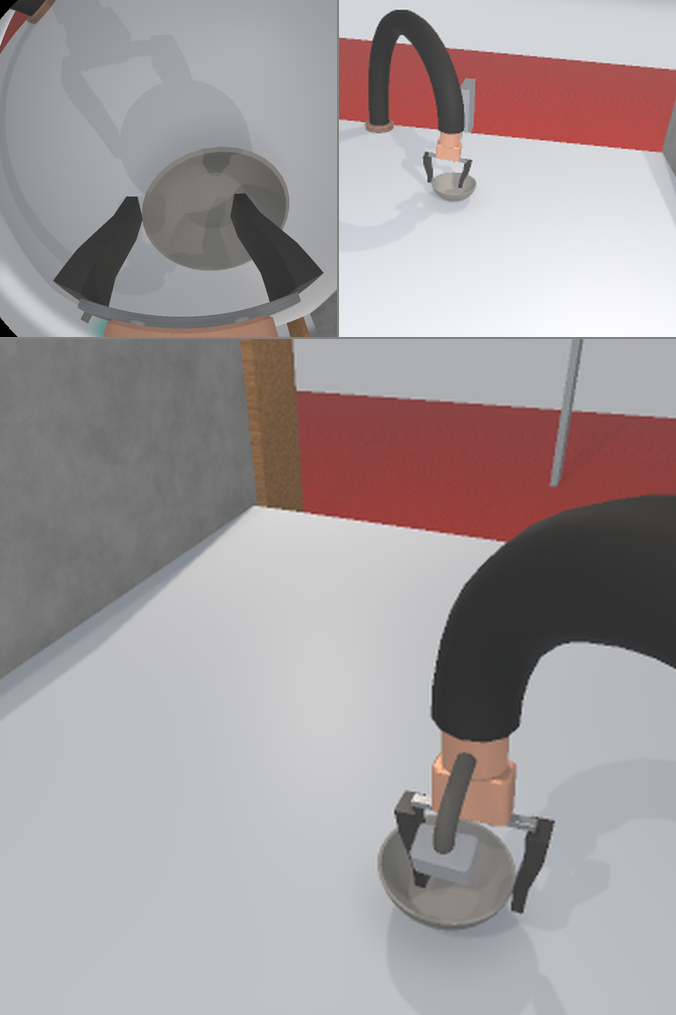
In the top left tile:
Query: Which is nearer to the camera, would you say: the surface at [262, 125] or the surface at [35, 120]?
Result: The surface at [262, 125]
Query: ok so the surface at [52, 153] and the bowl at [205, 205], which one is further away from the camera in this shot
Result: The surface at [52, 153]
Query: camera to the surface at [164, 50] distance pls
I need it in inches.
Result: 4.0 inches
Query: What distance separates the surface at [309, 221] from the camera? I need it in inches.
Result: 4.6 inches
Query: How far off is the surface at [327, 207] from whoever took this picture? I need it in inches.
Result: 4.2 inches
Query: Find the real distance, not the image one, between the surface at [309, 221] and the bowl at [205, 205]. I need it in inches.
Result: 5.7 inches
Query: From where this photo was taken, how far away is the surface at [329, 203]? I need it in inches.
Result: 4.1 inches
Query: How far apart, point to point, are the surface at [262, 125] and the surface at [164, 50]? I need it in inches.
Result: 4.3 inches
